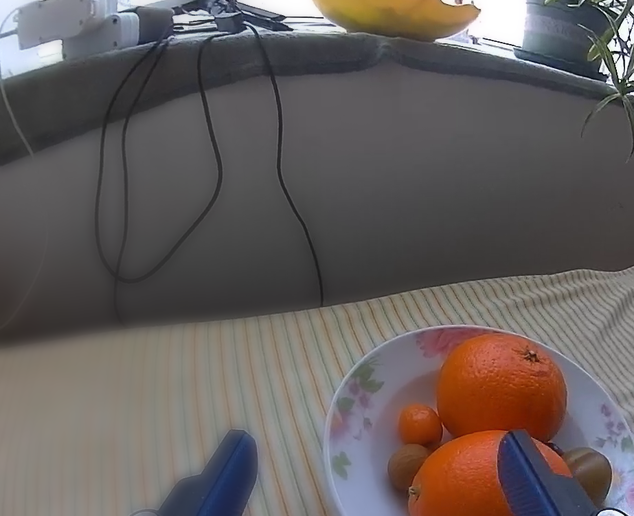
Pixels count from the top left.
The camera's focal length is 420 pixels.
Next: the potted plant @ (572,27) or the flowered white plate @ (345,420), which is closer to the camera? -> the flowered white plate
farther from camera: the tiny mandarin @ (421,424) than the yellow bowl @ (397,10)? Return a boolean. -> false
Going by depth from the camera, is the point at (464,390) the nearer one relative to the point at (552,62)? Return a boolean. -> true
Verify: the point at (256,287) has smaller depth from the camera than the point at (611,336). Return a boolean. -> false
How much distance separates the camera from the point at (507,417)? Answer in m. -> 0.173 meters
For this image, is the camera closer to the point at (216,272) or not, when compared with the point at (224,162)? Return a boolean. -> false
